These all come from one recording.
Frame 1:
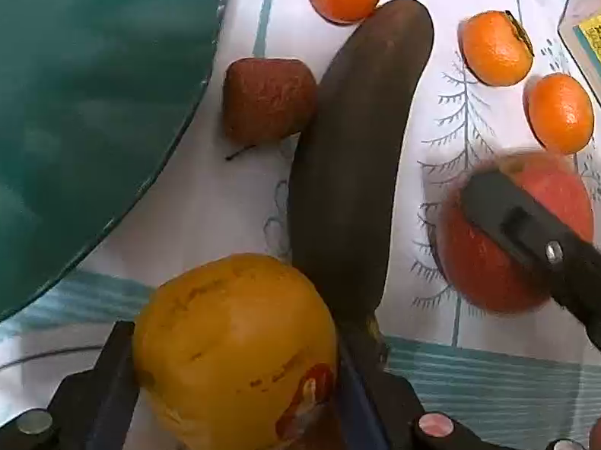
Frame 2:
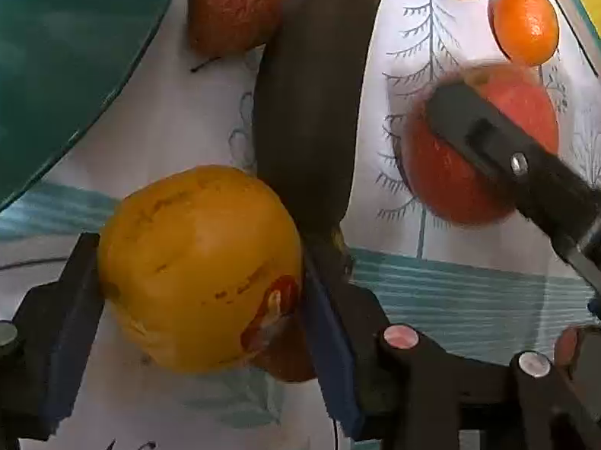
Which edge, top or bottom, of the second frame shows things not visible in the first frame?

bottom

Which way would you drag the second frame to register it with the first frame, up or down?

down

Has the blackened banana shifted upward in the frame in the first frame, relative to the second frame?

no

